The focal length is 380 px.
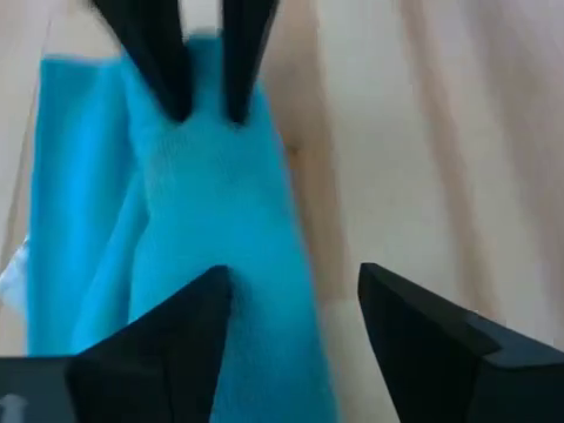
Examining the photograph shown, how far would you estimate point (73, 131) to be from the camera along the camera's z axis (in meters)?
0.163

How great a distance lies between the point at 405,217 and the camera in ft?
0.485

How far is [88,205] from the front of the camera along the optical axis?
0.146 m

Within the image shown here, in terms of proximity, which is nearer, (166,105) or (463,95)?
(166,105)

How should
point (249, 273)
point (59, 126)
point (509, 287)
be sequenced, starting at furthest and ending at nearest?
point (59, 126) > point (509, 287) > point (249, 273)

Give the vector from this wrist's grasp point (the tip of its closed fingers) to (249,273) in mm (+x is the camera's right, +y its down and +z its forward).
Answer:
(-12, -2, 0)

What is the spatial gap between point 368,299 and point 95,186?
4.50 inches

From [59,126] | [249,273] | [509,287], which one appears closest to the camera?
[249,273]

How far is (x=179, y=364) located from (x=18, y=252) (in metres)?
0.132

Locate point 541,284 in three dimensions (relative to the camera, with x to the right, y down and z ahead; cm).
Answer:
(8.9, 2.5, 13.5)

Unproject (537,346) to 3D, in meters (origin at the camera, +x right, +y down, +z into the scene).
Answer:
(0.041, 0.022, 0.064)

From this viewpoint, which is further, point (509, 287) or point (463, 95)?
point (463, 95)

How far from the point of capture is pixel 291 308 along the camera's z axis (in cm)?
10.9

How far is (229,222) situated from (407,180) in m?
0.077

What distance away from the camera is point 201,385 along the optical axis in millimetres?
74

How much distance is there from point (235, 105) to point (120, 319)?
3.21 inches

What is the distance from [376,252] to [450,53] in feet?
0.327

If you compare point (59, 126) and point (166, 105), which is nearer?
point (166, 105)

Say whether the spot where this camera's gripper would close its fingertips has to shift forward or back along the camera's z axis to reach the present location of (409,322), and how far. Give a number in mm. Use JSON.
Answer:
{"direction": "back", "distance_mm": 31}

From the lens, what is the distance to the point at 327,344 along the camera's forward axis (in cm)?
13.2

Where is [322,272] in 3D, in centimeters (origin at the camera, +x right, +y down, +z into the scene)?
(1.5, 2.2, 14.2)

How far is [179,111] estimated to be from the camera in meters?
0.125

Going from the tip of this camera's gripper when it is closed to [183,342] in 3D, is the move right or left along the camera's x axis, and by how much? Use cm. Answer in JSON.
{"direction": "left", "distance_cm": 1.9}

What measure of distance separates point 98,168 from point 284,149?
0.078 meters

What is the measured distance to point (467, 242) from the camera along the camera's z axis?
14.3cm

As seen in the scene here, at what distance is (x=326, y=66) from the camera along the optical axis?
0.177 m

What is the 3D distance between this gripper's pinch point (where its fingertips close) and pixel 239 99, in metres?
0.064
